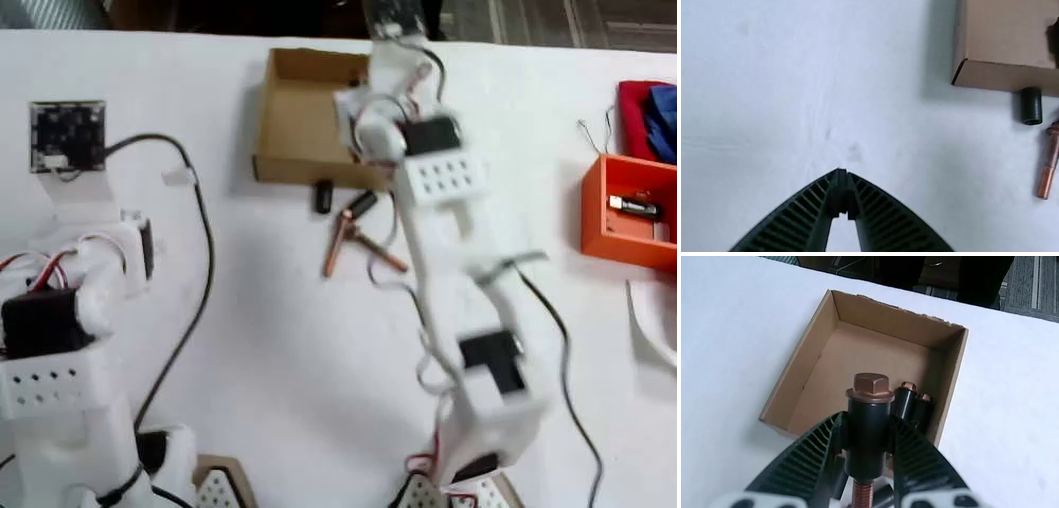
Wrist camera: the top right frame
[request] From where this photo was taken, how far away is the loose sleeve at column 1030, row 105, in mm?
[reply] 288 mm
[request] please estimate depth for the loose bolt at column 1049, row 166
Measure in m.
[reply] 0.277 m
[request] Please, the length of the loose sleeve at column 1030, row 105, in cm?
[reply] 3.7 cm
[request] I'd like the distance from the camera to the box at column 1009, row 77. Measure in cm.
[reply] 28.2 cm
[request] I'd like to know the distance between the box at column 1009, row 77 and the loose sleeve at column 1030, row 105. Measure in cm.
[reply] 3.6 cm
